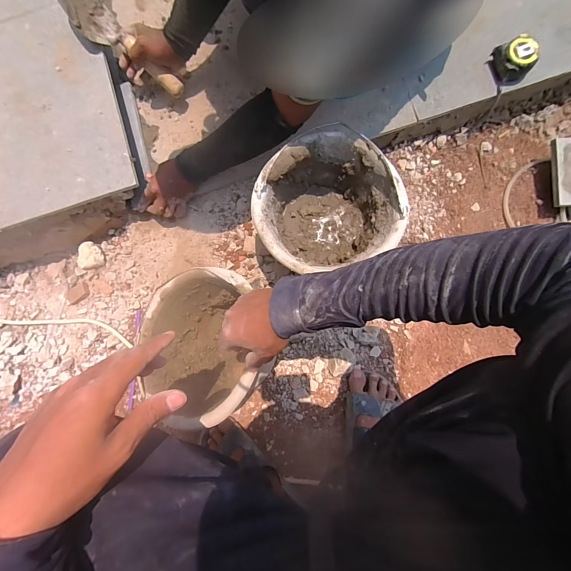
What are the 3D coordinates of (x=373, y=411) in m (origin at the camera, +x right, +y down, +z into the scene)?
(0.161, 0.232, 0.527)

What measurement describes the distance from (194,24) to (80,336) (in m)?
0.731

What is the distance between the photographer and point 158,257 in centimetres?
65.4

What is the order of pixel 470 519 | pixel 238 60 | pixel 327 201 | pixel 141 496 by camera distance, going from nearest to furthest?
pixel 470 519 < pixel 141 496 < pixel 327 201 < pixel 238 60

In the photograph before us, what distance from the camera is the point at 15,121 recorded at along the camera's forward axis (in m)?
0.602

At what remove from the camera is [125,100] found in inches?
26.31

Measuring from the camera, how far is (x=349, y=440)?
51.3 centimetres

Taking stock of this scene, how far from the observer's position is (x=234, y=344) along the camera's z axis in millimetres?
347

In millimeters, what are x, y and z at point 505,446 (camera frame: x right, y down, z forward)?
(125, 92, 164)

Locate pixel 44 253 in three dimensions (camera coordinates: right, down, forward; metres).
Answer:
(-0.594, -0.078, 0.706)

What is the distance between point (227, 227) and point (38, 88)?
0.488 metres

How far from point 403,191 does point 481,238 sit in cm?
30.1

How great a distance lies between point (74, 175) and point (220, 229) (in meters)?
0.302

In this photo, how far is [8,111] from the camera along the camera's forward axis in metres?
0.606

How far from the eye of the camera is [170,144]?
2.184ft

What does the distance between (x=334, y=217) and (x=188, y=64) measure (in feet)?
1.667

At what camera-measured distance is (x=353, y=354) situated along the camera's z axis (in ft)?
1.936

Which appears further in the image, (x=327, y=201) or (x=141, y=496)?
(x=327, y=201)

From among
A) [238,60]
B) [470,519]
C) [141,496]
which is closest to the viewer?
[470,519]

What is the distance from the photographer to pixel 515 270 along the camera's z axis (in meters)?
0.189

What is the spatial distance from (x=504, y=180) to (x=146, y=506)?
91.0cm

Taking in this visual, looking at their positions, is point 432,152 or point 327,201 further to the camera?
point 432,152

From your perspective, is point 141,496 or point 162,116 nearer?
point 141,496
